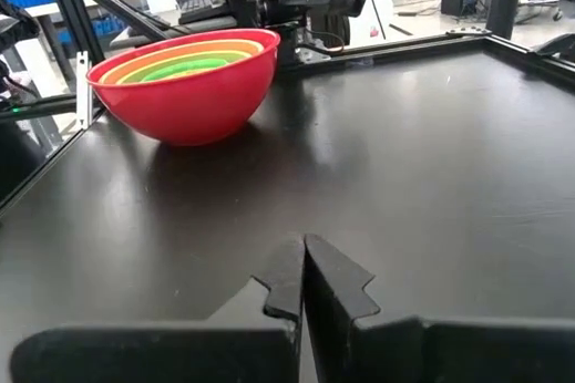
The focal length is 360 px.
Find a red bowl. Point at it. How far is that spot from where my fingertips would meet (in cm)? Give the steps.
Where the fingertips would meet: at (297, 248), depth ≈ 10.9 cm
Red bowl: at (186, 110), depth ≈ 43.3 cm
Ahead = object depth - fingertip depth = 43.3 - 10.9 = 32.4 cm
Right of the fingertips ≈ -10.2 cm
Down from the fingertips ≈ -11.2 cm
Distance = sqrt(ahead^2 + right^2 + down^2) = sqrt(32.4^2 + (-10.2)^2 + (-11.2)^2) = 35.8 cm
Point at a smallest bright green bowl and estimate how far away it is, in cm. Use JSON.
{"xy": [186, 58], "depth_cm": 60.2}
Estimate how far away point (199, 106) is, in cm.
43.3
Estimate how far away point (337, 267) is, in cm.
8.0
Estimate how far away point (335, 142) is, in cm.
42.9
